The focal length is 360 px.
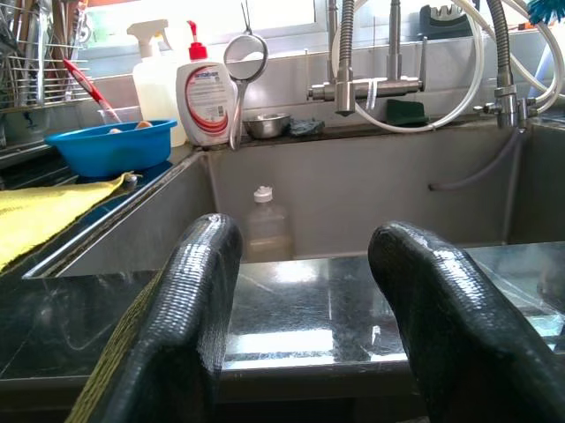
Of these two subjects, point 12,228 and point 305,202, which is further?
point 305,202

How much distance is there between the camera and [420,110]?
59.6 cm

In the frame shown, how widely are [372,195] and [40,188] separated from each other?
1.586 feet

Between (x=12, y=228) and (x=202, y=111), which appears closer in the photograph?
(x=12, y=228)

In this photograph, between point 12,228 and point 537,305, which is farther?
point 12,228

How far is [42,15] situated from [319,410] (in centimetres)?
61.1

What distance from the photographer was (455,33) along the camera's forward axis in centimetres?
59.9

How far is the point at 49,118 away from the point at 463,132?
68.5cm

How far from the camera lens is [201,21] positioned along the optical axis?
588 millimetres

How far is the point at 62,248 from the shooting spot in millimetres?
250

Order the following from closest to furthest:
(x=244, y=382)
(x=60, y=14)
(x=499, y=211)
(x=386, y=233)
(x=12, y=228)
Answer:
1. (x=386, y=233)
2. (x=244, y=382)
3. (x=12, y=228)
4. (x=60, y=14)
5. (x=499, y=211)

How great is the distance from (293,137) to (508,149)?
13.66 inches

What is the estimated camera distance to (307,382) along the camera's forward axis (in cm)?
12.7

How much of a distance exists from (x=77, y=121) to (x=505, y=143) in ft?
2.455

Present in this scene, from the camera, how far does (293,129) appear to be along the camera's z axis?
0.585m

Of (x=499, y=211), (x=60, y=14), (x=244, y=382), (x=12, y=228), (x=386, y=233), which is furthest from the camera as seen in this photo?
(x=499, y=211)

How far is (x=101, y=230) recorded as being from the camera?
28.9cm

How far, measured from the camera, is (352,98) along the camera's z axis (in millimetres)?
401

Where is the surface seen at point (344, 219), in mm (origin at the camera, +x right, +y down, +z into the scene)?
(104, 19, 632)

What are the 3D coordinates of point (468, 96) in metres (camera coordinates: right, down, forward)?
(0.294, -0.182, 0.570)

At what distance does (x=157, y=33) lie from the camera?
22.39 inches

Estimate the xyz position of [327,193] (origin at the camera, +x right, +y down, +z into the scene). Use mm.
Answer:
(72, -27, 616)

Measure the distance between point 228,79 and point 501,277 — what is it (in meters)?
0.515
